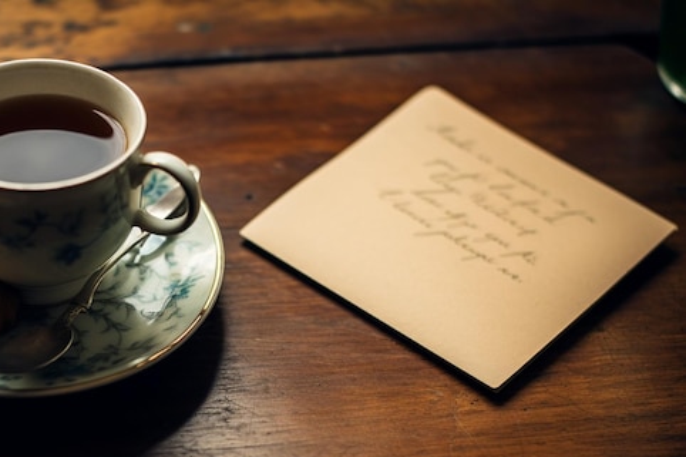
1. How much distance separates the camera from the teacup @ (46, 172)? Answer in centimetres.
around 53.5 centimetres
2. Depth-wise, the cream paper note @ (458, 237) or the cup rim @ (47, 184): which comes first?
the cup rim
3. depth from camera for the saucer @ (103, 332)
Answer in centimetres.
around 54.2 centimetres
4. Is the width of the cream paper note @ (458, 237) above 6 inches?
no
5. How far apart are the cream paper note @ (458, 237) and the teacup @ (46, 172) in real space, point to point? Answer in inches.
around 7.0 inches
